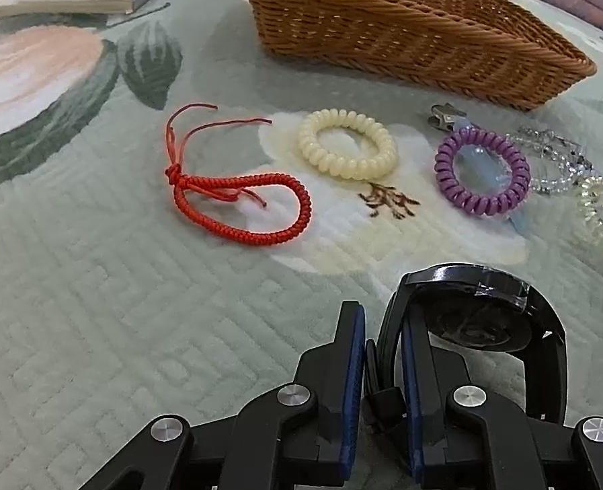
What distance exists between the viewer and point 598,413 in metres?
0.12

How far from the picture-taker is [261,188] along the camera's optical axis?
18.1cm

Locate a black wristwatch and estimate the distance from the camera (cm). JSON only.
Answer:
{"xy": [479, 318], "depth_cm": 11.5}

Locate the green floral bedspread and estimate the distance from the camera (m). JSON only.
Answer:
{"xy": [59, 318], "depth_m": 0.125}

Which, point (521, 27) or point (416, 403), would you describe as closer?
point (416, 403)

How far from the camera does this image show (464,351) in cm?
14.1

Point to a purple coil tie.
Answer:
[483, 173]

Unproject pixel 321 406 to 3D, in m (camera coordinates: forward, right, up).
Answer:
(0.079, 0.003, -0.032)

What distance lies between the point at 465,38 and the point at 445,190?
0.367 ft

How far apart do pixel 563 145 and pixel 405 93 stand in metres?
0.14

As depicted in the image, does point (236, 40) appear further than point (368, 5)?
Yes

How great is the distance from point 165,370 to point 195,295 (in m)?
0.03

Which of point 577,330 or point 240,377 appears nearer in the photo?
point 240,377

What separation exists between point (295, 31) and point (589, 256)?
0.23 meters

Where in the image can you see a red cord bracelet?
(240, 197)

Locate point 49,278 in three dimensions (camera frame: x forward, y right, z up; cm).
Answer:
(13.4, -9.5, -1.4)

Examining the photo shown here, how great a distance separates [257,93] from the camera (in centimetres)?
23.5

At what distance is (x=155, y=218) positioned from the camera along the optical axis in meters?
0.16

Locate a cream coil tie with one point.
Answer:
(348, 143)

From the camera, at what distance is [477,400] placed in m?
0.07

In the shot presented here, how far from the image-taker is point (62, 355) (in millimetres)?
117

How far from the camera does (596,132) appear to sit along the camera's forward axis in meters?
0.31
